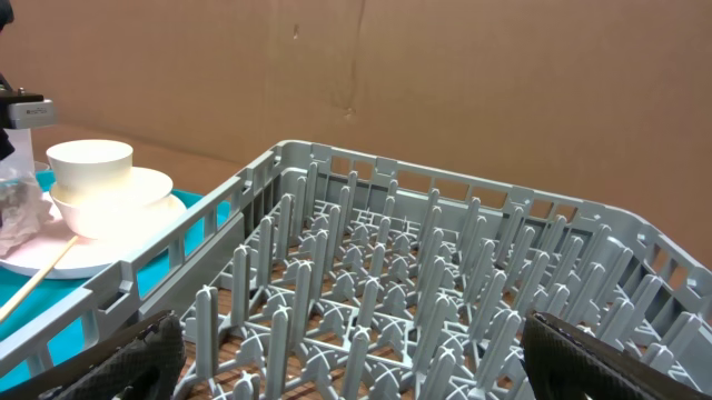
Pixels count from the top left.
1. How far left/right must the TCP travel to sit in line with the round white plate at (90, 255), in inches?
left by 9.9
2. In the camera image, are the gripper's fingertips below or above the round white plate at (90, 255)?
Below
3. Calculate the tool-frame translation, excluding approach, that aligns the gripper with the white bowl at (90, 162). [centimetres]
left by 26.8, down by 4.7
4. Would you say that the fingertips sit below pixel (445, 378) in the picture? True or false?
False
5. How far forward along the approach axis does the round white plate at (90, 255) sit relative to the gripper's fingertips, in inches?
8.4
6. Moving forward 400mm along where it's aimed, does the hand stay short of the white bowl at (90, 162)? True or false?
False
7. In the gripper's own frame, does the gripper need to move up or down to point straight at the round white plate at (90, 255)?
down
